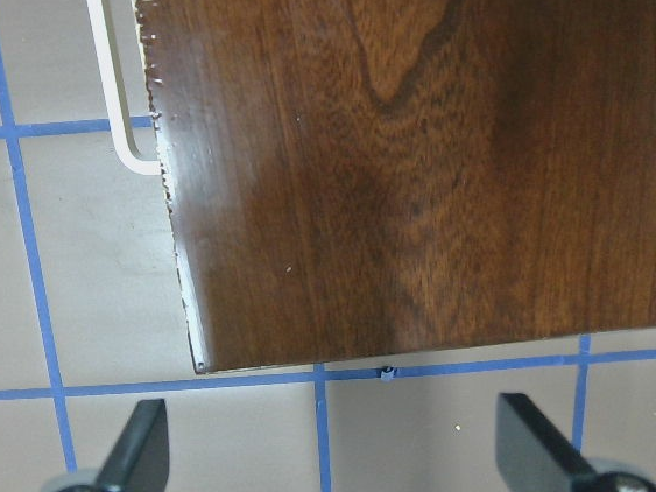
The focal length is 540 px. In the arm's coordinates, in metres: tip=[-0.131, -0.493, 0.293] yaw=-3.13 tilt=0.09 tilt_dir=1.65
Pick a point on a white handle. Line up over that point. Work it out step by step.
White handle: pixel (136, 162)
Where the gripper would land: (313, 299)
Gap right in the picture ≈ -0.090 m
Gap up in the picture ≈ 0.060 m
Picture right, in the arm's axes = (cos(yaw), sin(yaw)) = (cos(-3.13), sin(-3.13)) = (-1.000, -0.012)
Picture up, in the arm's axes = (-sin(yaw), cos(yaw)) = (0.012, -1.000)
Move = gap right · picture right + gap up · picture up = -0.090 · (-1.000, -0.012) + 0.060 · (0.012, -1.000) = (0.091, -0.059) m
New position = tip + move = (-0.131, -0.493) + (0.091, -0.059) = (-0.040, -0.552) m
Distance to move = √(0.091² + (-0.059)²) = 0.108 m
Already lined up (within 0.02 m)? 0.108 ≥ 0.02, so no
